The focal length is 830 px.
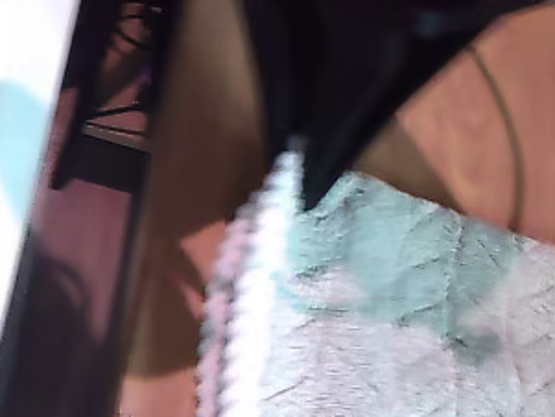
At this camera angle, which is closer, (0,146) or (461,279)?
(0,146)

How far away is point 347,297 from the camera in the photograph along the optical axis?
0.25 metres

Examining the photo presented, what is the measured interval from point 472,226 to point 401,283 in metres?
0.04

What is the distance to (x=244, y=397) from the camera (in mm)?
215

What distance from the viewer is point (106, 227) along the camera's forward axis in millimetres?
237

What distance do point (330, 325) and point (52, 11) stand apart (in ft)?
0.43

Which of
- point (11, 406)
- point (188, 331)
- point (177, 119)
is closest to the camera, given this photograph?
point (11, 406)

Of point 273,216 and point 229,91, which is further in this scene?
point 229,91

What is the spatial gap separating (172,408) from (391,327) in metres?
0.07

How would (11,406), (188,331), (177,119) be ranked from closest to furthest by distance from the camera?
(11,406) < (188,331) < (177,119)

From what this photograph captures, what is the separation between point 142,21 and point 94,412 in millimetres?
133

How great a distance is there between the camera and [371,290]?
9.93 inches

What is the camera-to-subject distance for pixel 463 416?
24.5cm

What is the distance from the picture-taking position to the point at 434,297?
0.26 m

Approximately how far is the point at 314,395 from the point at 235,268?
0.137ft

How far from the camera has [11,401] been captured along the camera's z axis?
203 millimetres

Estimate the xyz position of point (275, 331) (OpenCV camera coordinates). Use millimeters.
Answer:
(0, 34, 231)

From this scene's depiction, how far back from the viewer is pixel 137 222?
0.795 feet

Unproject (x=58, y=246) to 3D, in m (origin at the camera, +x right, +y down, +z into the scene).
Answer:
(-0.061, 0.010, 0.228)

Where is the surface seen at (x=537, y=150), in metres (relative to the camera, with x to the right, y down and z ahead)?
(0.099, -0.022, 0.328)

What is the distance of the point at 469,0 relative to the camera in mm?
177

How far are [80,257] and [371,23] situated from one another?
0.10 metres
